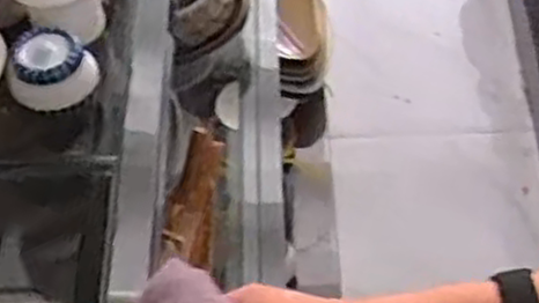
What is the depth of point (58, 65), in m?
0.677
